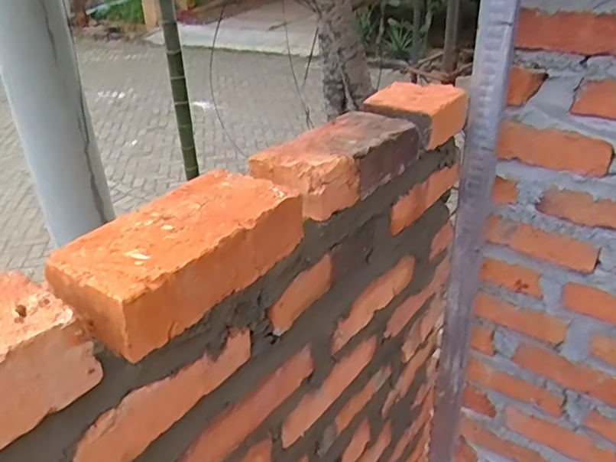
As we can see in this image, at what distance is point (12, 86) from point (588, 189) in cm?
167.5

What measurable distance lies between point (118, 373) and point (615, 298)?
56.7cm

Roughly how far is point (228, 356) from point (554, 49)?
0.458 m

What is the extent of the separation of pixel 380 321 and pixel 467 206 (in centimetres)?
17.4

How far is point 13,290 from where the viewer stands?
0.283 meters

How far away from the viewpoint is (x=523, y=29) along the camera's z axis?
1.950 feet

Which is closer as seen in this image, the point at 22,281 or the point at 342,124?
the point at 22,281

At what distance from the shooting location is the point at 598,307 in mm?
651

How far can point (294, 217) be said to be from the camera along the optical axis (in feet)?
1.289

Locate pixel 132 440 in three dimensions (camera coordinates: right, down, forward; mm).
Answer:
(-100, 119, 312)

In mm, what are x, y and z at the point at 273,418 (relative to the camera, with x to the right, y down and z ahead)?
(-27, 150, 443)

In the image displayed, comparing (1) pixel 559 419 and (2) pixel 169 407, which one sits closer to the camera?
(2) pixel 169 407

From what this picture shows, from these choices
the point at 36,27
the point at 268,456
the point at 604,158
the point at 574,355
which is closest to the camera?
the point at 268,456

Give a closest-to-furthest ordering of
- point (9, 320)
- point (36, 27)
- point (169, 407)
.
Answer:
1. point (9, 320)
2. point (169, 407)
3. point (36, 27)

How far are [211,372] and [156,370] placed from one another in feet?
0.161

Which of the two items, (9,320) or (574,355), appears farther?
(574,355)

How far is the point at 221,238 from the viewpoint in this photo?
13.09 inches

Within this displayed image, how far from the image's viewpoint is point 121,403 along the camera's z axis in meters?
0.303

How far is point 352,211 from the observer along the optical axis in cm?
45.3

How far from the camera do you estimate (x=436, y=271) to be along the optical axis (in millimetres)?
652

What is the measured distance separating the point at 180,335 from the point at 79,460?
0.270 ft

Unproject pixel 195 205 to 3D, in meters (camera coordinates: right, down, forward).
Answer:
(-0.076, -0.017, 0.373)

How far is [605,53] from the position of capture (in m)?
0.541
